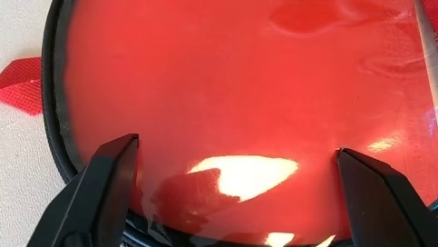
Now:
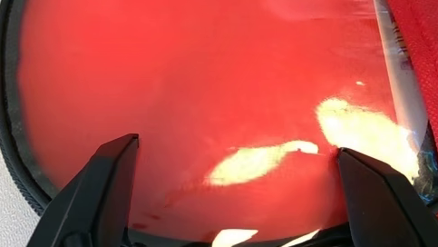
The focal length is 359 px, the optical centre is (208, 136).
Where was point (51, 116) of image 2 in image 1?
[96, 112]
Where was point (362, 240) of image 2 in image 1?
on the gripper
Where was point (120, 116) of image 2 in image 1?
[161, 112]
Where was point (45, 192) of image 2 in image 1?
hidden
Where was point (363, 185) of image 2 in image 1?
on the gripper
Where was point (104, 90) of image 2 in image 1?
[146, 87]
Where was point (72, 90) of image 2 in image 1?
[115, 87]
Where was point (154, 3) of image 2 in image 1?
[193, 3]
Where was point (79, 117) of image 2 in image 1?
[122, 113]
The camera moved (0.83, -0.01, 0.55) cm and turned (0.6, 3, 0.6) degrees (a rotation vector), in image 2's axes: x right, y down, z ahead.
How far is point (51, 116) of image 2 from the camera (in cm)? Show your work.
Same point in image 1: (96, 112)
Lens distortion: small
Corrected for the turn = (96, 112) rotated by (-0.6, -3, -0.6) degrees = (75, 117)
Shift in x = 75 - 51 = 24 px
Pixels from centre = 75 - 208 = -133 px
Depth = (focal length * move right - pixels from centre * move ahead) / shift = (359 * 0.83 - (-133) * 0.55) / 24 = (297.97 - (-73.15)) / 24 = 371.12 / 24 = 15.5 cm
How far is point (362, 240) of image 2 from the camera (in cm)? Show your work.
Same point in image 1: it moves with the camera, so can't triangulate
Depth: about 10.8 cm
